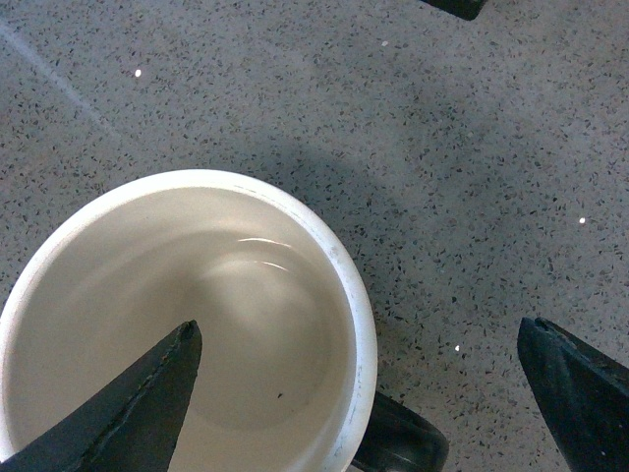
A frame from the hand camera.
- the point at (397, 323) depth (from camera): 18.6 centimeters
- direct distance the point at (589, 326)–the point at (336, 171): 14.3 centimeters
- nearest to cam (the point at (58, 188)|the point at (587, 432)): The point at (587, 432)
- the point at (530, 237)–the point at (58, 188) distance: 24.7 centimeters
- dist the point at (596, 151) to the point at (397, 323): 14.1 centimeters
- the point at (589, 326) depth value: 18.3 centimeters
